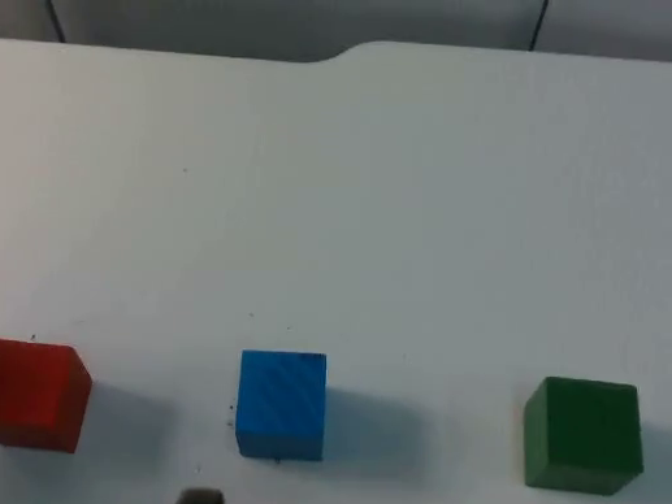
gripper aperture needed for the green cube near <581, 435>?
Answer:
6.5 cm
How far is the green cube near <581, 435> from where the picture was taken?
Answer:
42.3 cm
